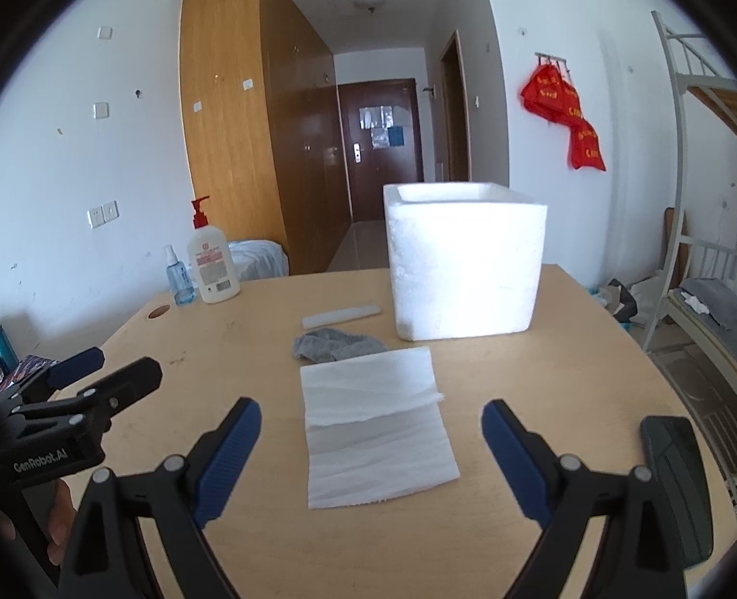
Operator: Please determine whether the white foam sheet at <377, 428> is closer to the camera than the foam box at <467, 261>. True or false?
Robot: true
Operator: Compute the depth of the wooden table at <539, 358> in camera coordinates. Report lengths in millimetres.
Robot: 289 mm
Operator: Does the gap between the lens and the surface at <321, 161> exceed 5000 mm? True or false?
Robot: false
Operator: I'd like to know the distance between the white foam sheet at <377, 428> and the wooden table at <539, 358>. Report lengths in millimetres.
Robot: 200 mm
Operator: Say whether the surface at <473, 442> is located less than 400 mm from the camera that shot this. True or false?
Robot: true
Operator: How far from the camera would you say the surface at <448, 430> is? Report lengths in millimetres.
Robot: 227 mm
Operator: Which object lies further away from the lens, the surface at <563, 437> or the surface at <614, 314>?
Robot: the surface at <614, 314>
